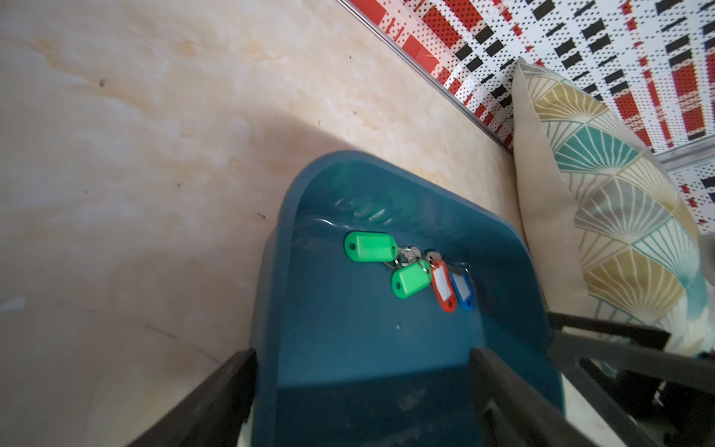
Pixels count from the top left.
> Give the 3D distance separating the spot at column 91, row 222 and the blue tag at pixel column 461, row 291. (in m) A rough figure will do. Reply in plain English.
The Euclidean distance from the spot at column 91, row 222 to the blue tag at pixel column 461, row 291 measures 0.28 m.
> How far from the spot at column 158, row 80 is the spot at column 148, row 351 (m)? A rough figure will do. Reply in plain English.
In the real scene, the spot at column 148, row 351 and the spot at column 158, row 80 are separated by 0.14 m, point to point.
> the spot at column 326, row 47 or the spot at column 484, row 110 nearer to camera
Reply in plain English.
In the comparison between the spot at column 326, row 47 and the spot at column 484, row 110, the closer to the camera is the spot at column 326, row 47.
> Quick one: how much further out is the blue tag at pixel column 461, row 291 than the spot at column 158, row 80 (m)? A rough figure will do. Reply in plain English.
The depth gap between the spot at column 158, row 80 and the farther blue tag at pixel column 461, row 291 is 0.11 m.
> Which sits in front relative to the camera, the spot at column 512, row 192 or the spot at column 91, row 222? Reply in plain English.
In this photo, of the spot at column 512, row 192 and the spot at column 91, row 222, the one closer to the camera is the spot at column 91, row 222.
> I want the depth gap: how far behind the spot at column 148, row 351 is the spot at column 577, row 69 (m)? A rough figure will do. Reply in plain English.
The distance from the camera to the spot at column 577, row 69 exceeds that to the spot at column 148, row 351 by 0.30 m.
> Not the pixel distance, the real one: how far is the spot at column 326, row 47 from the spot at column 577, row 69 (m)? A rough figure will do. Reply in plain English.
The segment joining the spot at column 326, row 47 and the spot at column 577, row 69 has a length of 0.43 m.
